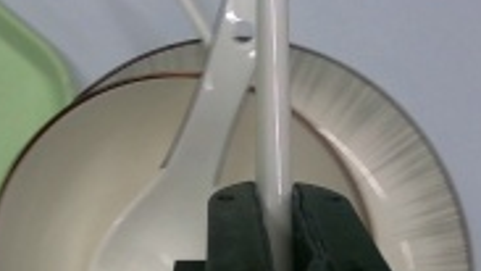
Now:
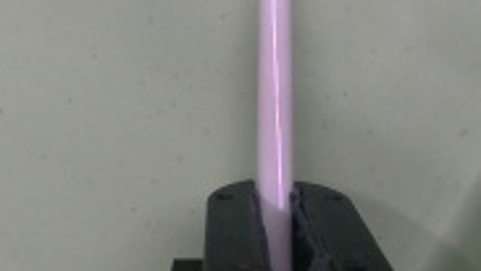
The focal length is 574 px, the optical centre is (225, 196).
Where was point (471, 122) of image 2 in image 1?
out of view
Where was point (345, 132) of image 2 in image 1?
out of view
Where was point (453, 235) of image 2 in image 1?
out of view
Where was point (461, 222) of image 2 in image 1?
out of view
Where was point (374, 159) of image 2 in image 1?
out of view
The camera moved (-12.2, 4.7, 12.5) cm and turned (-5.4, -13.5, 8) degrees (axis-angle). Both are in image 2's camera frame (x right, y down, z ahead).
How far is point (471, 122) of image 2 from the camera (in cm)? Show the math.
In image 1: out of view, so can't triangulate
Estimated depth ≈ 11.3 cm
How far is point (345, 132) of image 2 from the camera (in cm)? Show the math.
In image 1: out of view, so can't triangulate
Estimated depth ≈ 11.5 cm
